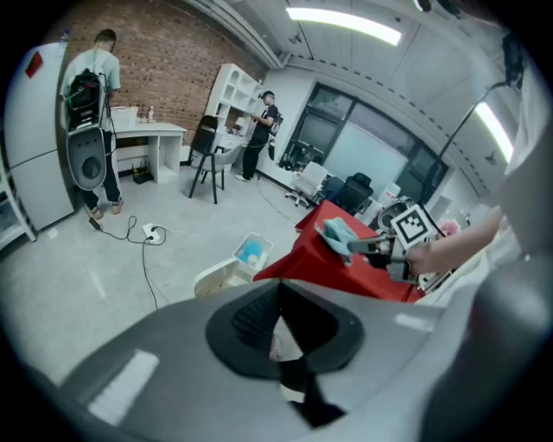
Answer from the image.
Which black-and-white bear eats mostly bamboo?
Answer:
The giant panda
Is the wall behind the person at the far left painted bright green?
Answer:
No, it's brick
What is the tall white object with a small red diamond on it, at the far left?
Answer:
A refrigerator
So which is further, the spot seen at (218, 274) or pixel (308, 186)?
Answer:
Pixel (308, 186)
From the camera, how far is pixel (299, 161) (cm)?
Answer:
Approx. 307 centimeters
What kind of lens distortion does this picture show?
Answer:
Fisheye, wide-angle distortion
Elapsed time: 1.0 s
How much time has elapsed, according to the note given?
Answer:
1.0 s
